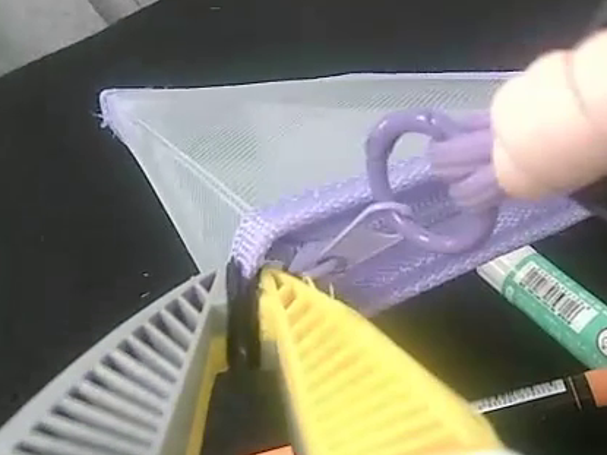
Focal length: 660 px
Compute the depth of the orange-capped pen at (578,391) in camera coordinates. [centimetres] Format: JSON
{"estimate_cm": 21.0}
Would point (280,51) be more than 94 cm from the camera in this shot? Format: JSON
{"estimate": false}
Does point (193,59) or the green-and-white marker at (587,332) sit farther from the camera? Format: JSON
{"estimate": "point (193,59)"}
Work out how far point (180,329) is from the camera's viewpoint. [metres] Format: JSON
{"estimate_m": 0.109}
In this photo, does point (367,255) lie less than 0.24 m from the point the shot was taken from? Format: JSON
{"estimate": true}
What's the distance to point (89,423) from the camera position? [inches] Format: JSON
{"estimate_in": 3.5}
